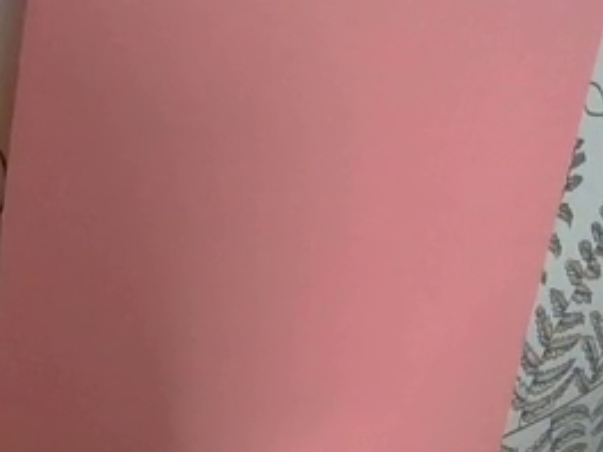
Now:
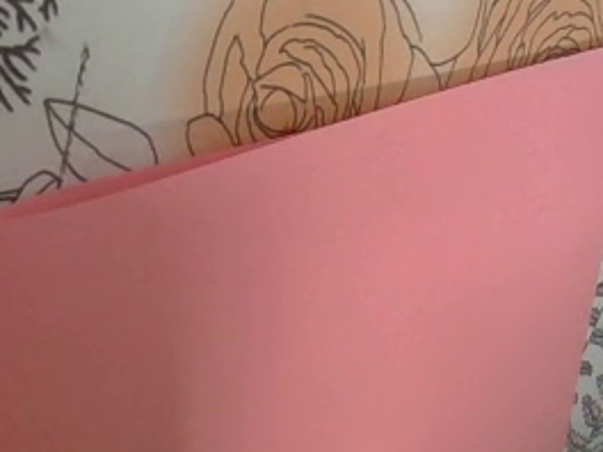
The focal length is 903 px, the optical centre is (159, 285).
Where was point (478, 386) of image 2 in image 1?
[441, 249]
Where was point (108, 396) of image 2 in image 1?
[79, 104]
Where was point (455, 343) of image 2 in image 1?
[421, 187]
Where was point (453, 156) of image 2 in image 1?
out of view
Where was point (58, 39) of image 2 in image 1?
out of view
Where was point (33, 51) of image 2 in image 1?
out of view
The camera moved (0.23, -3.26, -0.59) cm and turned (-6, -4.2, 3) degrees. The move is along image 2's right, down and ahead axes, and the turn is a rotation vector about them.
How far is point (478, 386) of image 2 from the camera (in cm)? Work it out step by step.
Match in image 1: (441, 249)
Lens distortion: small
Without the rotation = (441, 249) rotated by (6, 4.2, -3) degrees = (514, 134)
Shift in y = 134 − 386 = -252 px
Pixels from centre = 134 − 285 = -151 px
Depth = (focal length × move down − pixels from centre × move ahead) / shift = (903 × (-3.26) − (-151) × (-0.59)) / (-252) = (-2943.78 − 89.09) / (-252) = -3032.87 / (-252) = 12.0 cm
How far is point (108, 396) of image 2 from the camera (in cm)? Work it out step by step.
Match in image 1: (79, 104)
Lens distortion: small
Without the rotation = (79, 104) rotated by (6, 4.2, -3) degrees = (132, 7)
Shift in y = 7 − 396 = -389 px
Pixels from centre = 7 − 285 = -278 px
Depth = (focal length × move down − pixels from centre × move ahead) / shift = (903 × (-3.26) − (-278) × (-0.59)) / (-389) = (-2943.78 − 164.02) / (-389) = -3107.8 / (-389) = 8.0 cm
